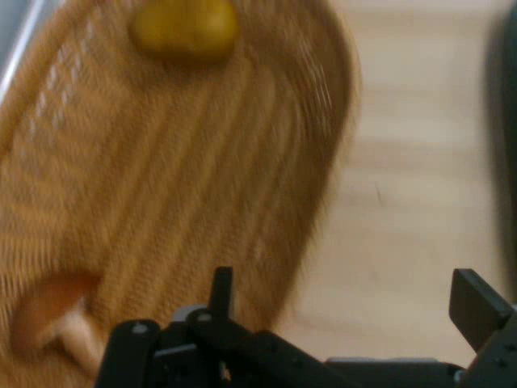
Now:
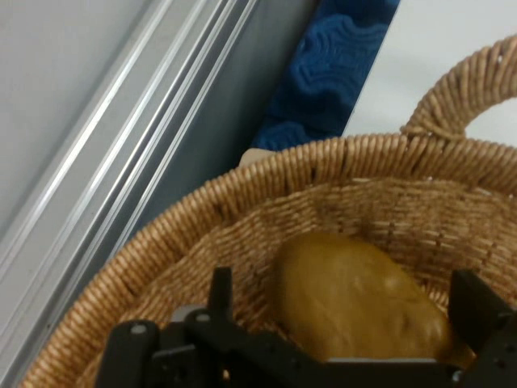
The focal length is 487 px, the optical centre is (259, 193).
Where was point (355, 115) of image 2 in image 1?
out of view
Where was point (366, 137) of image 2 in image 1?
out of view
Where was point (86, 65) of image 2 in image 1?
out of view
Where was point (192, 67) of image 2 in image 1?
out of view
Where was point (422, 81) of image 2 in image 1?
out of view
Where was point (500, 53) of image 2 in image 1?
out of view
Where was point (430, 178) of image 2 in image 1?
out of view
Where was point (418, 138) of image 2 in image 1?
out of view
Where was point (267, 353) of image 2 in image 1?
on the gripper
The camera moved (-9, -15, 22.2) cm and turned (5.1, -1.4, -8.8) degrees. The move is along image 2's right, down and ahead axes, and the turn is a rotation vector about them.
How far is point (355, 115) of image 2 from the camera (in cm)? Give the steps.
In image 1: out of view, so can't triangulate
Estimated depth ≈ 29.6 cm
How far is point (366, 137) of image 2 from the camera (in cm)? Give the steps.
In image 1: out of view, so can't triangulate
Estimated depth ≈ 18.4 cm
